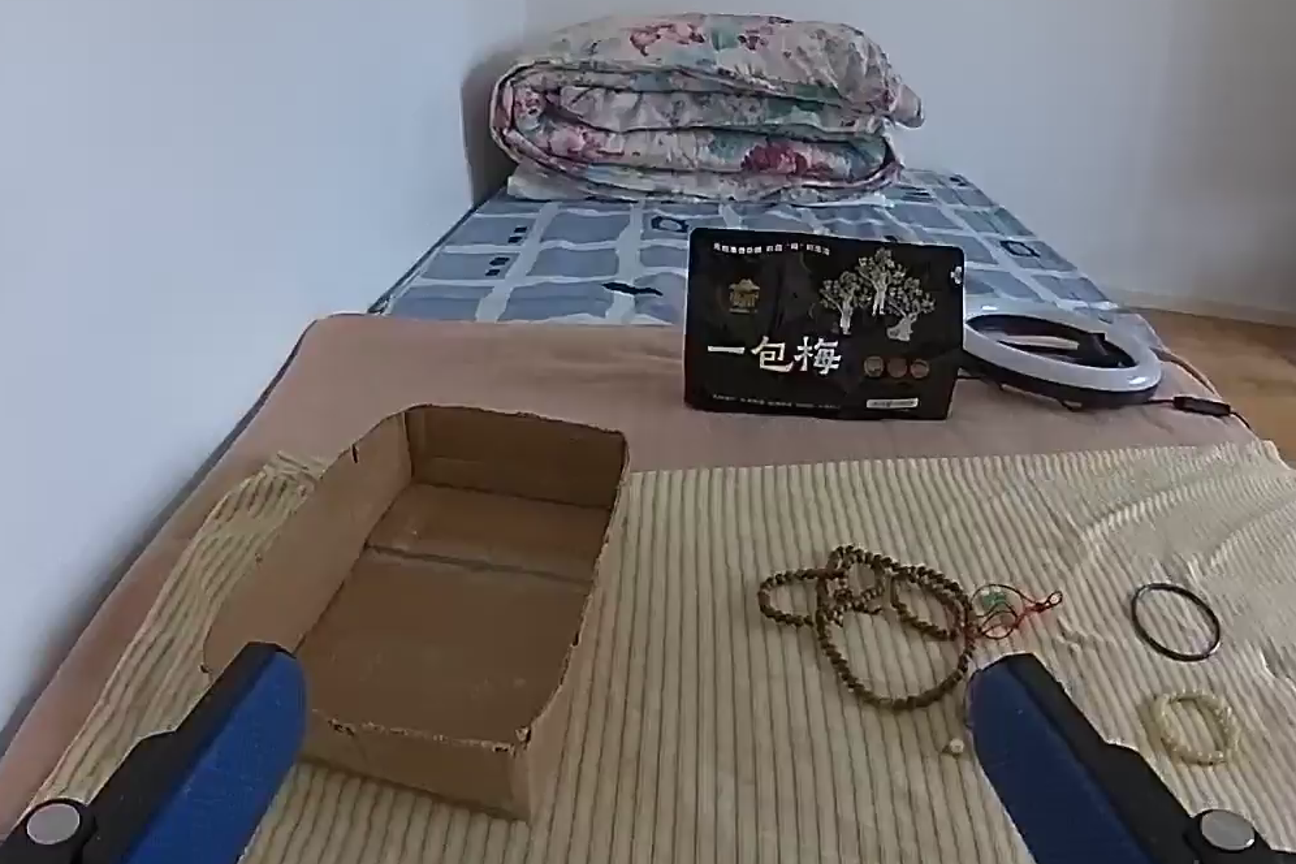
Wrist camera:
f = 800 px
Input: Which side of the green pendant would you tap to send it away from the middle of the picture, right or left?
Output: Left
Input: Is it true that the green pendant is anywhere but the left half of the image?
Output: Yes
